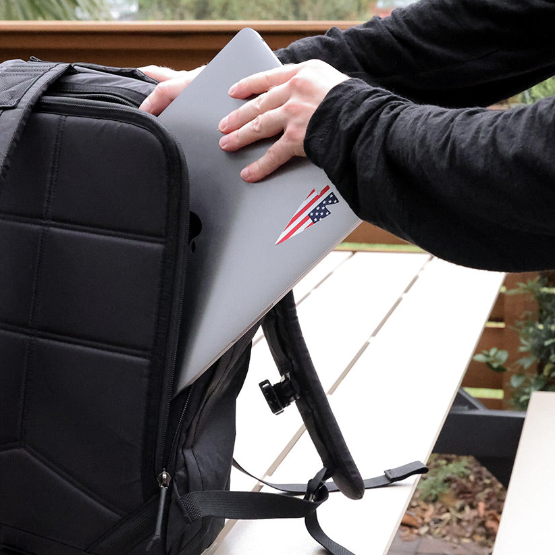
The closed laptop lid @ (x=243, y=216) is how far from the camera (feet)? Reply in plain English. Its depth is about 4.3 feet.
How far is the spot at pixel (x=352, y=387) beyond the spot at pixel (x=24, y=302) as seen from the camera (feet)? Reply in plain English. It's 1.6 feet farther away.
camera to the spot at pixel (x=178, y=121) distance pls
Use feet. Reply in plain English. 4.5 feet, roughly.
Range to the spot at pixel (x=15, y=344) (feet)? Reply in plain English. Depth: 4.4 feet.
